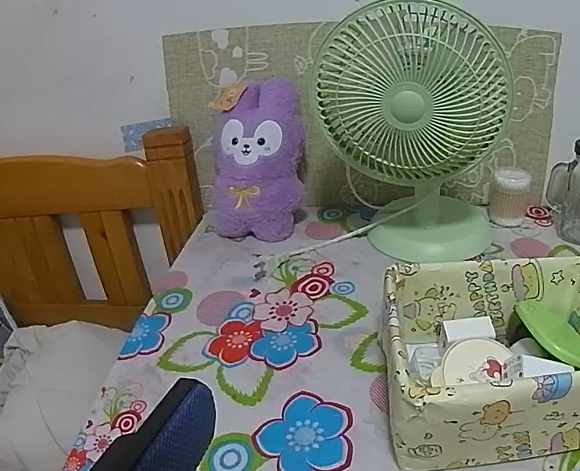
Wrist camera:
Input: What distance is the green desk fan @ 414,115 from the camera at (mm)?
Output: 461
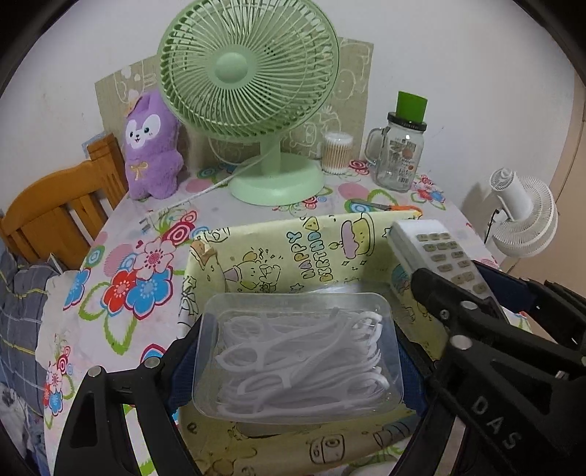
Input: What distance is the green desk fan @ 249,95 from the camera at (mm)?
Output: 191
